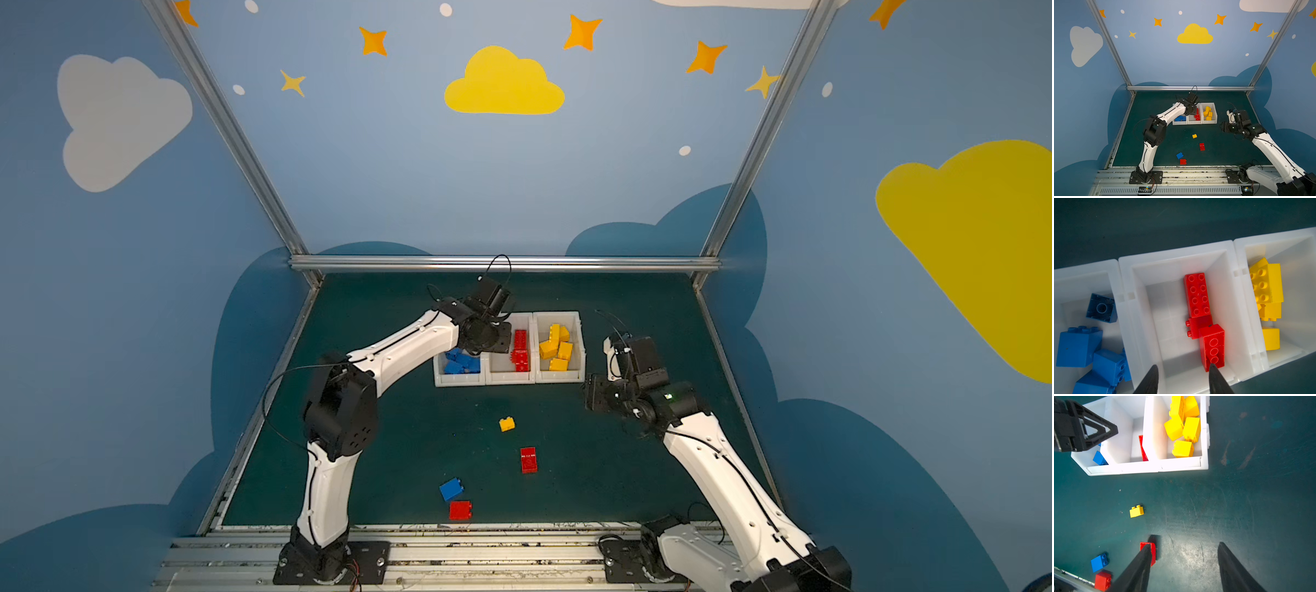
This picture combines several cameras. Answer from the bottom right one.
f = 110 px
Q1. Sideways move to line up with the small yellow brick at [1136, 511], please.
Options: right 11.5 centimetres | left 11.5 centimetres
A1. left 11.5 centimetres

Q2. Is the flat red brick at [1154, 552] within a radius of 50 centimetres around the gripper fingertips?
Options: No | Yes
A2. Yes

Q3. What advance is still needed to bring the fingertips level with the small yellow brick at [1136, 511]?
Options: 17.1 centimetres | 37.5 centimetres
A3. 17.1 centimetres

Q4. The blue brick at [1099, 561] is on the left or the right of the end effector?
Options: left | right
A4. left

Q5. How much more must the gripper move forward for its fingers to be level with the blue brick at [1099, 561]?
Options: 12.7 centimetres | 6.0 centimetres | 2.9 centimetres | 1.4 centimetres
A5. 12.7 centimetres

